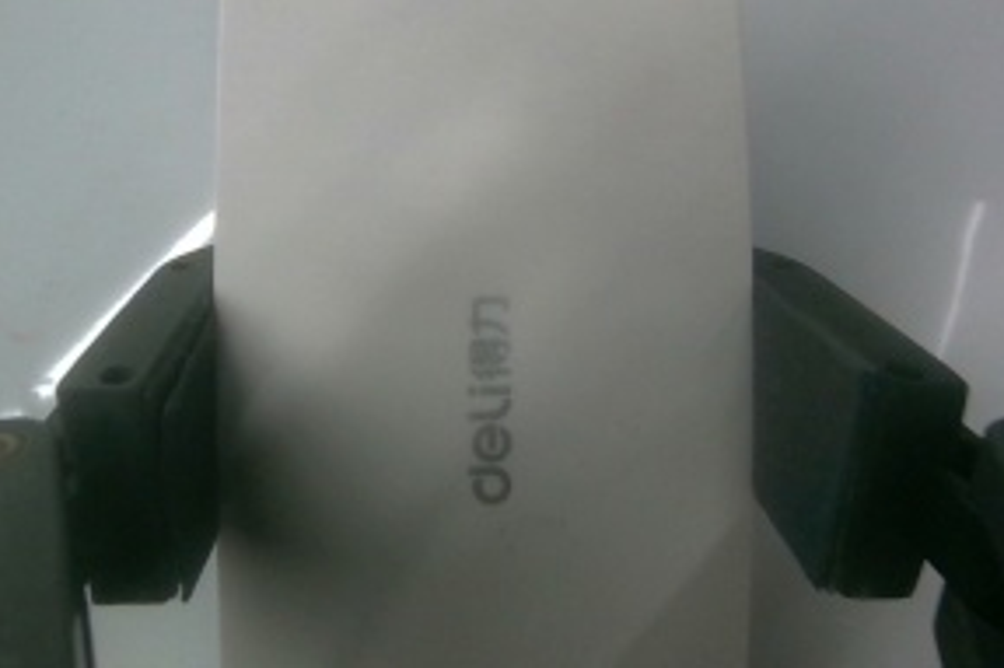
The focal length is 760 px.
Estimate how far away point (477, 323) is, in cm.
8.8
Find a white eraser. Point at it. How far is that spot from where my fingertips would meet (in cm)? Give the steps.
Where the fingertips would meet: at (467, 299), depth ≈ 11.4 cm
White eraser: at (484, 264), depth ≈ 8.8 cm
Ahead = object depth − fingertip depth = 8.8 − 11.4 = -2.6 cm
Right of the fingertips ≈ 0.0 cm
Down from the fingertips ≈ -0.6 cm
Total distance = √(ahead² + right² + down²) = √((-2.6)² + 0.0² + (-0.6)²) = 2.7 cm
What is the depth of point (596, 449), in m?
0.087
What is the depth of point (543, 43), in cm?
9.0
